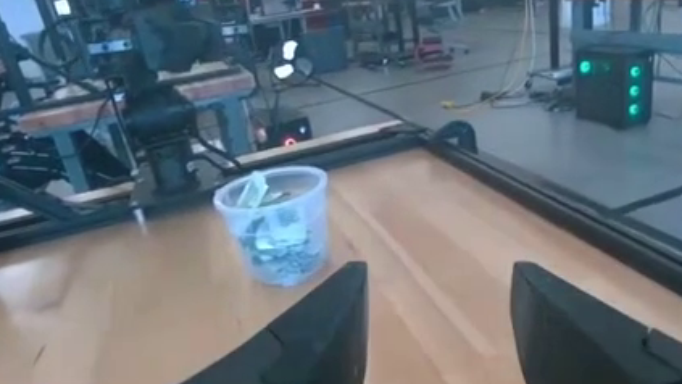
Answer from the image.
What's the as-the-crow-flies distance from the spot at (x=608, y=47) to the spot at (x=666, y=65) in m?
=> The direct distance between the spot at (x=608, y=47) and the spot at (x=666, y=65) works out to 0.57m.
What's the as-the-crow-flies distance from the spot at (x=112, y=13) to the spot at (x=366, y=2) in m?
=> The direct distance between the spot at (x=112, y=13) and the spot at (x=366, y=2) works out to 4.56m.
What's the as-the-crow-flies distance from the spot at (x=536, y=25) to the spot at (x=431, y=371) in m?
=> The direct distance between the spot at (x=536, y=25) and the spot at (x=431, y=371) works out to 4.70m.
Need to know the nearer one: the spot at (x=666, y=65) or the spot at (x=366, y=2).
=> Of the spot at (x=666, y=65) and the spot at (x=366, y=2), the one in front from the camera's view is the spot at (x=666, y=65).
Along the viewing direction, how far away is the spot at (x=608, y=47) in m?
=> Measured from the camera, the spot at (x=608, y=47) is 3.03m away.
